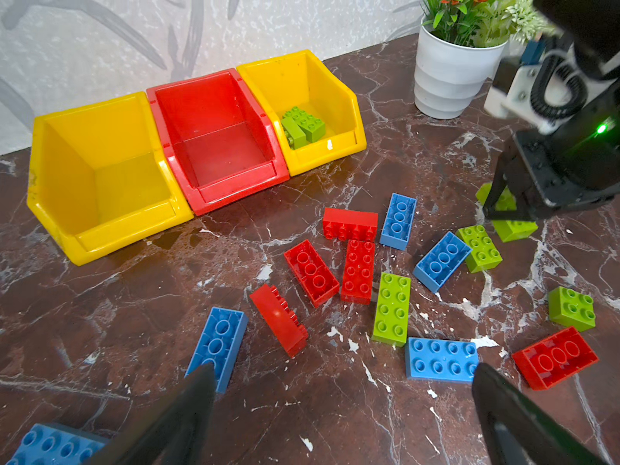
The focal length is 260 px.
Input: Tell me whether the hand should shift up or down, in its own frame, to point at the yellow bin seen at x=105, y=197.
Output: down
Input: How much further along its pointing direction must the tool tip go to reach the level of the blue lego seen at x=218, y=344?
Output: 11.0 cm
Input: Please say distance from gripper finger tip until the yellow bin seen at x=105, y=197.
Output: 41.1 cm
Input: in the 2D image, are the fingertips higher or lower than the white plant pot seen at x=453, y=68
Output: lower
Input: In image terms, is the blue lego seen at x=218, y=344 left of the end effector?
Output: yes
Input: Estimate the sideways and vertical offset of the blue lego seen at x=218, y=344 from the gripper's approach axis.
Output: 11.6 cm left; 11.1 cm down
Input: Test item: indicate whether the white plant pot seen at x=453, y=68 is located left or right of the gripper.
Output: right
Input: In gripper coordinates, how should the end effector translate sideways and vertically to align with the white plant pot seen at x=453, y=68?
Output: 16.4 cm right; 11.4 cm up
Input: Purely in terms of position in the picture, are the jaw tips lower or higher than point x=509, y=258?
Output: lower
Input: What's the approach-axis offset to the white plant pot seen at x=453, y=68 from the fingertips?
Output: 37.9 cm
